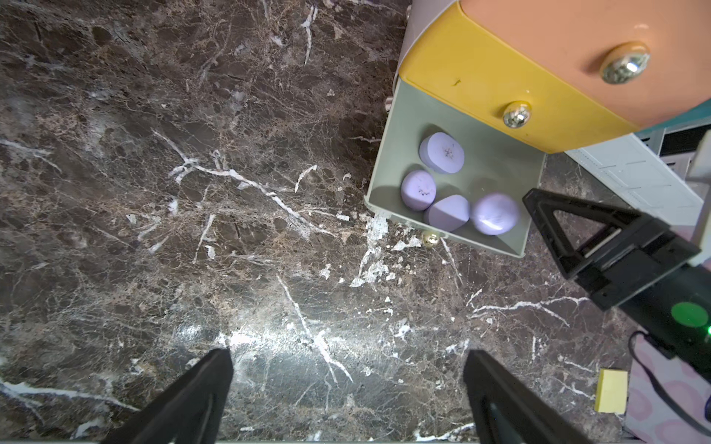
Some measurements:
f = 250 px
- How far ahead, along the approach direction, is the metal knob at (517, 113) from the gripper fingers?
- Approx. 18.2 centimeters
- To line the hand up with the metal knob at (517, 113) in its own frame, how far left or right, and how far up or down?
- Right 15.5 centimeters; up 6.8 centimeters
